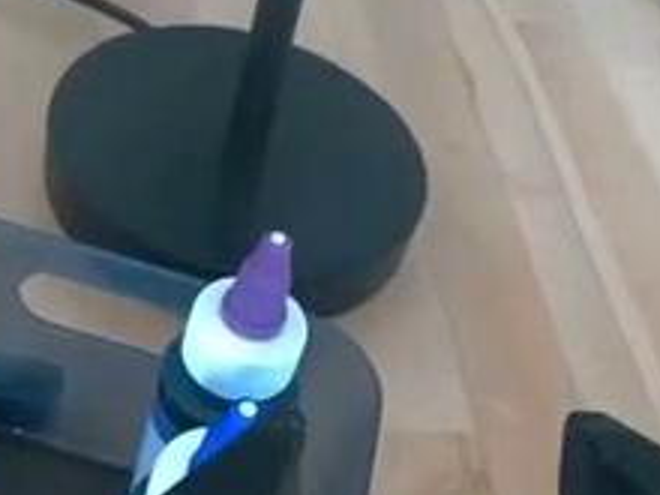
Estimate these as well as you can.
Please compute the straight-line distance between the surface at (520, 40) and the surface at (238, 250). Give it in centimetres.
~27.9 cm

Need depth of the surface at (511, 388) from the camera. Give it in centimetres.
~36.3 cm

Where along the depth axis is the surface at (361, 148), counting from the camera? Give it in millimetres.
~401 mm

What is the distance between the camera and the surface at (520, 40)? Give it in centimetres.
~55.5 cm

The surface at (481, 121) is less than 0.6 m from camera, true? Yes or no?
Yes

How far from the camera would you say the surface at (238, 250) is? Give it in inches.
~13.5 in

